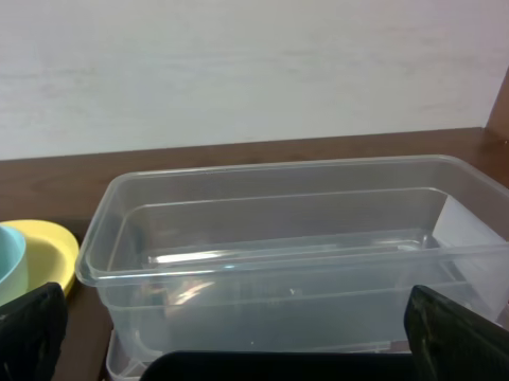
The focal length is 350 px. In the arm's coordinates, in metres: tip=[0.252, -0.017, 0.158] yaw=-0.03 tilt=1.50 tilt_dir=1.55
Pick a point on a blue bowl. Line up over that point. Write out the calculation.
Blue bowl: at (1, 264)
Spot straight below the gripper: below the image
Gap right in the image ≈ -0.235 m
Gap up in the image ≈ 0.185 m
Image right, in the arm's axes = (cos(yaw), sin(yaw)) = (cos(-0.03), sin(-0.03)) = (1.000, -0.030)
Image up, in the arm's axes = (-sin(yaw), cos(yaw)) = (0.030, 1.000)
Move = gap right * image right + gap up * image up = -0.235 * (1.000, -0.030) + 0.185 * (0.030, 1.000) = (-0.229, 0.192) m
Goal = tip + move = (0.252, -0.017) + (-0.229, 0.192) = (0.023, 0.175) m
Length of the move = sqrt((-0.229)^2 + 0.192^2) = 0.299 m
Lined up already (within 0.02 m)? 0.299 >= 0.02, so no
